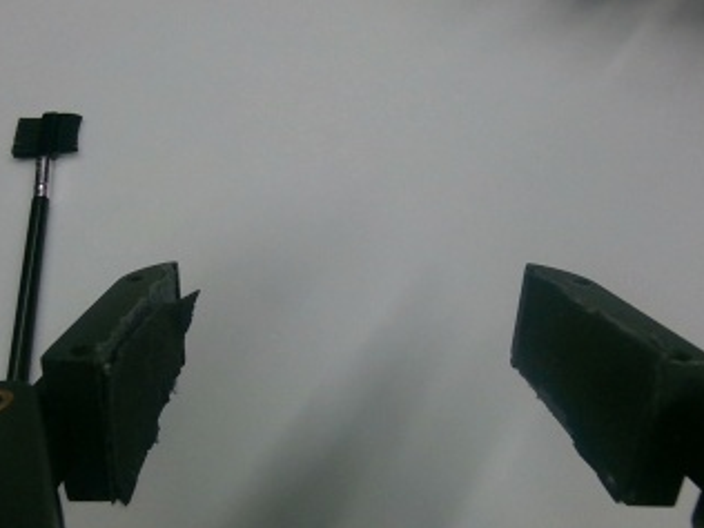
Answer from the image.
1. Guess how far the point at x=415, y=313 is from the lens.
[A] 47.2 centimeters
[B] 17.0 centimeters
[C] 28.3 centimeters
[B] 17.0 centimeters
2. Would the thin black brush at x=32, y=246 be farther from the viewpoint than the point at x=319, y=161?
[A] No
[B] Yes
[A] No
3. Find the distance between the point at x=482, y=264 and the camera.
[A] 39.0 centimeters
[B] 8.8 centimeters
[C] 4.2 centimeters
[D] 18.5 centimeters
[D] 18.5 centimeters
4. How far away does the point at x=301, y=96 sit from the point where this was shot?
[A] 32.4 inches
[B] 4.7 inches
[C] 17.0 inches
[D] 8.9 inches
[D] 8.9 inches
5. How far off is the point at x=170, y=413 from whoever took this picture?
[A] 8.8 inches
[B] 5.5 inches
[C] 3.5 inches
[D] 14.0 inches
[B] 5.5 inches
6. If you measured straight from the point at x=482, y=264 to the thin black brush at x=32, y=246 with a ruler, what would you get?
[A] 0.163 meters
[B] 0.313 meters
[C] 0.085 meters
[A] 0.163 meters
